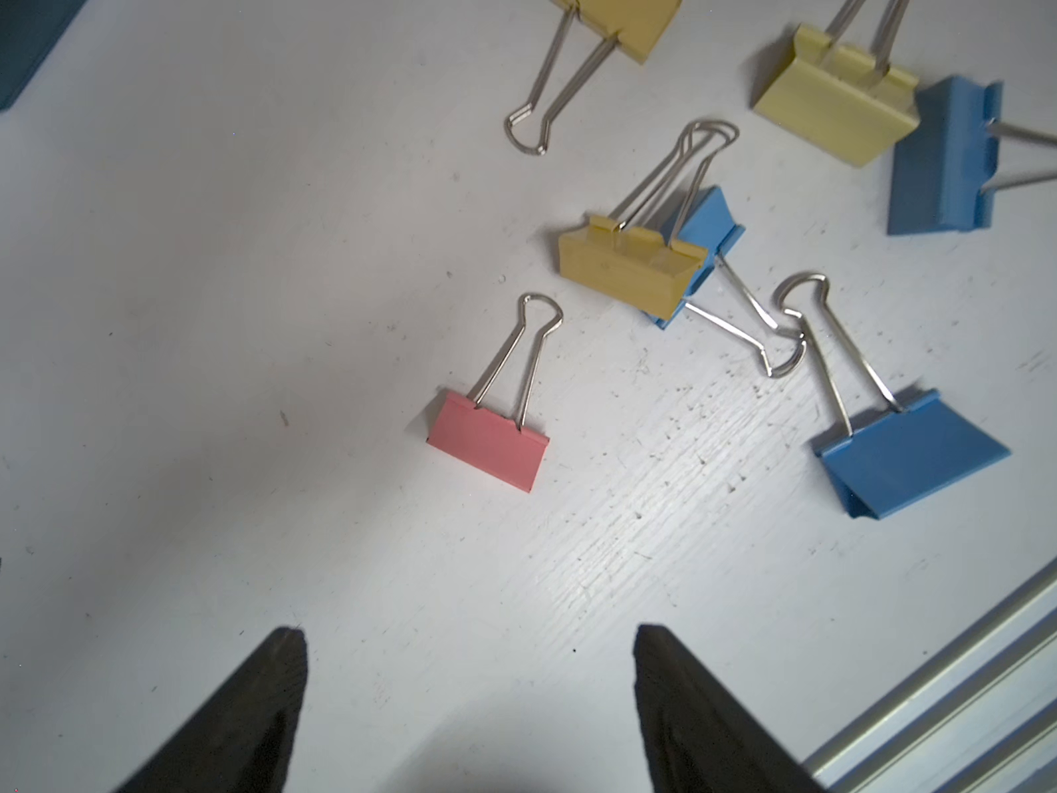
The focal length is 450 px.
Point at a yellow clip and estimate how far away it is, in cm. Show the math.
Location: (839, 98)
Edge pixels: (794, 35), (915, 103)
Span in the image = sqrt((915 - 794)^2 + (103 - 35)^2) = 139 px
True span: about 5.0 cm
Depth = focal length * true span / span in the image = 450 * 5.0 / 139 = 16.2 cm
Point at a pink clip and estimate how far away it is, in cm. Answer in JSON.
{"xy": [471, 434], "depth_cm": 20.2}
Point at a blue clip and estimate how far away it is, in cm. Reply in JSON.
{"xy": [892, 461], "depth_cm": 18.1}
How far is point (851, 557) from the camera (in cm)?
20.1
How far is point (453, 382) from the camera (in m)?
0.21
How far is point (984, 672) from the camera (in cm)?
19.8
